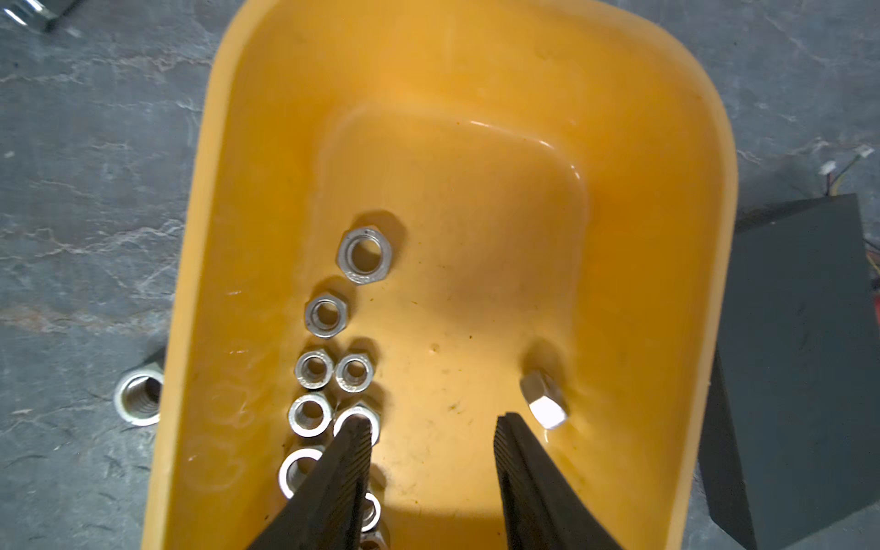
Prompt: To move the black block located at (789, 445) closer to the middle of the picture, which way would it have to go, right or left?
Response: left

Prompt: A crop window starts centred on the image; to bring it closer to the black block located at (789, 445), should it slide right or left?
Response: right

